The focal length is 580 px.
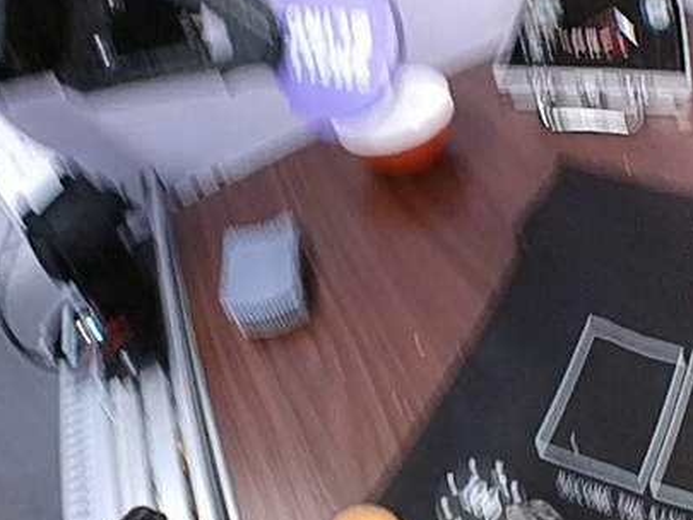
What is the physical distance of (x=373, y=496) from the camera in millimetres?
348

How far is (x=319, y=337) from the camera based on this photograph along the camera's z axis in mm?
454

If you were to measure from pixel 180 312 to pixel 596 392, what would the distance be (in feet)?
1.187

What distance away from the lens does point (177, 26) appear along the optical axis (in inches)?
7.57

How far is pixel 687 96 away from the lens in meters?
0.478

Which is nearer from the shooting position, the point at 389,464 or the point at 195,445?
the point at 389,464

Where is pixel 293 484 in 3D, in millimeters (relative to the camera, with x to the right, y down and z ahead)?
(-35, 152, 373)

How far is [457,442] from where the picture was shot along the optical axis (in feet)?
1.155

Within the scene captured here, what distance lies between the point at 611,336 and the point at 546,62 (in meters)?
0.349

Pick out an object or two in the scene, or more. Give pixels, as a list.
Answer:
- red-and-white bowl (397,129)

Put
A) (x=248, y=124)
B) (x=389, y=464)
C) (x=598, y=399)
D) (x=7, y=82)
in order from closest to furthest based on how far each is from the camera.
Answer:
(x=7, y=82) < (x=598, y=399) < (x=389, y=464) < (x=248, y=124)

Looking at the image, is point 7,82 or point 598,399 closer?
point 7,82

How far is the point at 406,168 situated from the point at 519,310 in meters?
0.202

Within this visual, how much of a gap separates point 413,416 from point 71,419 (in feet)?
0.993

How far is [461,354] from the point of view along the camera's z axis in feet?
1.323

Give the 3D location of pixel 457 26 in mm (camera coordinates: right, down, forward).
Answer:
(148, -306, 713)

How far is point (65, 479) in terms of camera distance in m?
0.422

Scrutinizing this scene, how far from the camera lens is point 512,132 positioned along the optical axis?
54.9 centimetres
